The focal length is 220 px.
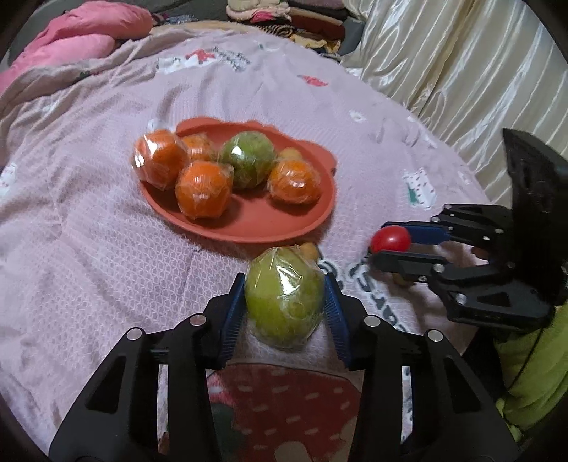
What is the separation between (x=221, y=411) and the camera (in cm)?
8.2

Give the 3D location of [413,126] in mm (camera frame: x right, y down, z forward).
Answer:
(265, -205, 355)

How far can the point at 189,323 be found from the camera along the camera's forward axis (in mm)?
73

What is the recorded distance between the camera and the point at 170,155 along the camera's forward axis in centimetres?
11.8

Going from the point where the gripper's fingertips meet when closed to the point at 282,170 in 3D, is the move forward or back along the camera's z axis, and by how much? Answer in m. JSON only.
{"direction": "forward", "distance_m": 0.023}

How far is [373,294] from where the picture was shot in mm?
150

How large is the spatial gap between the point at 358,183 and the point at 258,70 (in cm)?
30.3

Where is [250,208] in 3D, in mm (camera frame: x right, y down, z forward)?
(-25, -15, 167)

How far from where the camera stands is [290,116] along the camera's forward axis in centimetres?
24.2

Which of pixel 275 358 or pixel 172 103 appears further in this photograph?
pixel 172 103

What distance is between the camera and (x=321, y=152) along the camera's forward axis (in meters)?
0.197

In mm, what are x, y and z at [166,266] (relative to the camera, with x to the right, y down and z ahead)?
(-71, 24, 117)

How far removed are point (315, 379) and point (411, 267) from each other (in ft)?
0.311

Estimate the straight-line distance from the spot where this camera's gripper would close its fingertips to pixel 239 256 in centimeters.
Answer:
3.3

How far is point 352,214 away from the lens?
6.99 inches

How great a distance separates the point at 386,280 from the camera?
0.521ft

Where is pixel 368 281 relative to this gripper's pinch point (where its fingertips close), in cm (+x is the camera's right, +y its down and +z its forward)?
(6.5, 0.6, 2.3)

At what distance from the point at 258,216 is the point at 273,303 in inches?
3.36

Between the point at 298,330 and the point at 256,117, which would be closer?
the point at 298,330

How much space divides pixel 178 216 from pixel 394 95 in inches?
62.78

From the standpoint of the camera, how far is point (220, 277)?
0.418 ft

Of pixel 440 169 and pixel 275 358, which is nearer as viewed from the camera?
pixel 275 358

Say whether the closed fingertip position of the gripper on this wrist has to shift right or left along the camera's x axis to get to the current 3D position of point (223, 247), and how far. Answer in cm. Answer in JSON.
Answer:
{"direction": "left", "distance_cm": 3.9}

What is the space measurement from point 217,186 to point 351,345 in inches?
4.41

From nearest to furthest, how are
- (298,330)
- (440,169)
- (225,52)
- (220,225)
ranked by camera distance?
(298,330) → (220,225) → (440,169) → (225,52)

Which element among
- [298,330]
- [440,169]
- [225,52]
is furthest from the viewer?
[225,52]

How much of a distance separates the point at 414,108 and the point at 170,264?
1.659 meters
